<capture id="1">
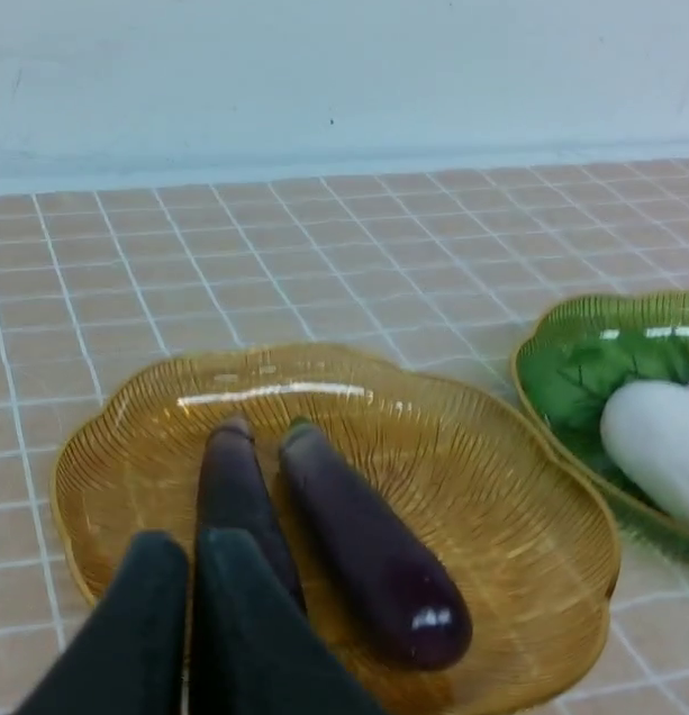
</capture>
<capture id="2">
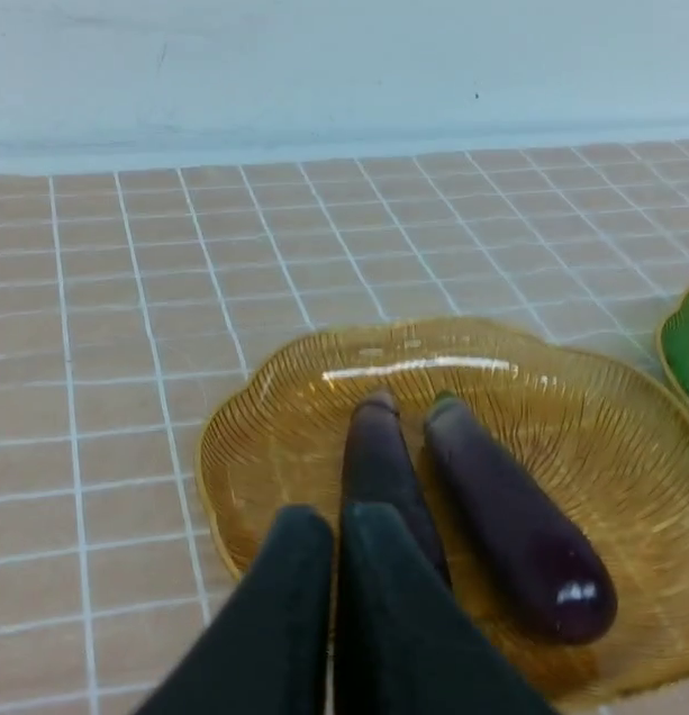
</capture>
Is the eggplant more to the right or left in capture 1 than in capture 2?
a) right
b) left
b) left
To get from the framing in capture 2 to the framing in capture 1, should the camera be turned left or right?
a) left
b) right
b) right
